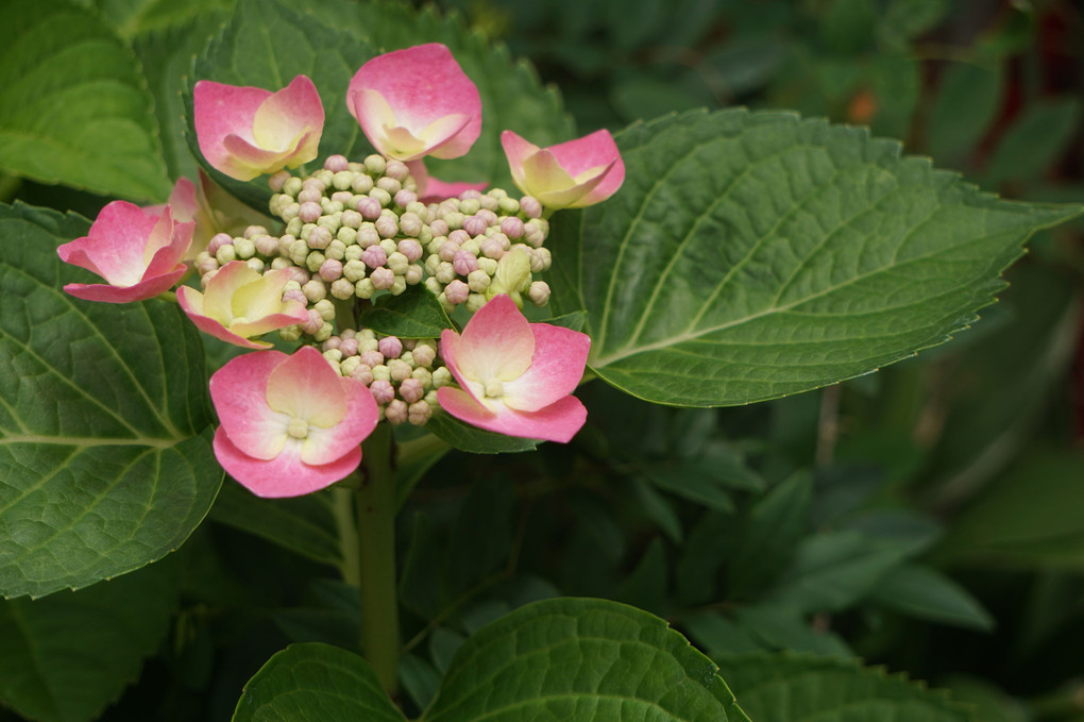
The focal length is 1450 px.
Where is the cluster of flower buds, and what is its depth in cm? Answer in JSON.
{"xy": [358, 269], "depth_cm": 30.2}
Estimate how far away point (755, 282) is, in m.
0.362
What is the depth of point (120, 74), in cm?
38.1
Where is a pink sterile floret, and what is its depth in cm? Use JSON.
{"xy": [288, 422], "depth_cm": 29.2}
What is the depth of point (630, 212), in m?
0.372
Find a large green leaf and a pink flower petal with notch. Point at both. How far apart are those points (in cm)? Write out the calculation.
Large green leaf: pixel (316, 687), depth ≈ 31.3 cm
Pink flower petal with notch: pixel (282, 469), depth ≈ 28.6 cm
Gap in the image plane ≈ 4.9 cm
Depth gap = 31.3 - 28.6 = 2.7 cm
Distance = √(gap in the image plane² + depth gap²) = √(4.9² + 2.7²) = 5.6 cm
